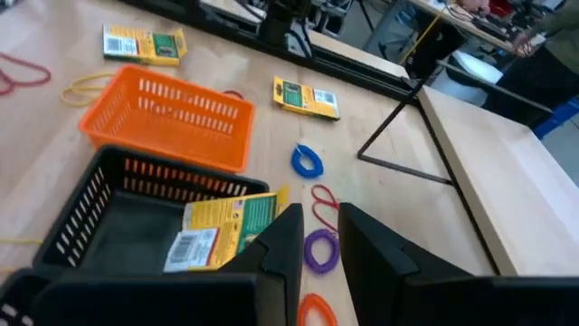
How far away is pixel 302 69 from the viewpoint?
58.8 centimetres

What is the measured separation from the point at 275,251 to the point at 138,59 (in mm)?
443

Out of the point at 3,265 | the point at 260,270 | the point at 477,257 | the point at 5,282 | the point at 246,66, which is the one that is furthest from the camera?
the point at 246,66

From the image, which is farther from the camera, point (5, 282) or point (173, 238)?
point (173, 238)

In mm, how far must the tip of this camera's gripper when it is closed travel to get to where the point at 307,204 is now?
266

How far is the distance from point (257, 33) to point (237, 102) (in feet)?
0.884

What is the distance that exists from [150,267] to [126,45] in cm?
32.5

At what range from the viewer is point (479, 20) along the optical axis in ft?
7.439

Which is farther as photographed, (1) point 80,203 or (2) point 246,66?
(2) point 246,66

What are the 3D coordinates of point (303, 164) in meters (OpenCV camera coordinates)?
(0.018, 0.000, 0.413)

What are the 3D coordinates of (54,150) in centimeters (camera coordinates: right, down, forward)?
(-23.9, -1.3, 29.2)

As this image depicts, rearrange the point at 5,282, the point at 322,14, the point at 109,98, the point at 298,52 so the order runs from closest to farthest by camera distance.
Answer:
the point at 5,282 → the point at 109,98 → the point at 298,52 → the point at 322,14

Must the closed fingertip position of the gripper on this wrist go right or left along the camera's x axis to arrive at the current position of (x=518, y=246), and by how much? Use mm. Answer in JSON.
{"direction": "right", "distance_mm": 176}

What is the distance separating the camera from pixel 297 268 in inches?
2.95

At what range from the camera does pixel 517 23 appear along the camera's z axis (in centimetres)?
249.5

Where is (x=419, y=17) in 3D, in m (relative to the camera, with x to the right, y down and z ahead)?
(1.095, -1.246, 2.467)

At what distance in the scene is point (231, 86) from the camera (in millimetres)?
466

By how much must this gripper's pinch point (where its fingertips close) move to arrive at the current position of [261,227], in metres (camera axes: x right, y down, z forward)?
(-0.036, 0.036, 0.140)

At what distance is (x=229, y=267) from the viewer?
6.0 centimetres

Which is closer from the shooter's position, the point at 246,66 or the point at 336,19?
the point at 246,66

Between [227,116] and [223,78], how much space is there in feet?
0.428

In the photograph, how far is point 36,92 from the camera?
0.325m

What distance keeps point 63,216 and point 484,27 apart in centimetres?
276.3

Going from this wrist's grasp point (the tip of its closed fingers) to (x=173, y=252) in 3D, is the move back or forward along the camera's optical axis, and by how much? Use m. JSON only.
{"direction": "forward", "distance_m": 0.147}

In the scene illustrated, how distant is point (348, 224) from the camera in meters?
0.089

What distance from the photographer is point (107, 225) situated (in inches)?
10.37

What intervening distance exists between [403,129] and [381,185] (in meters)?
0.188
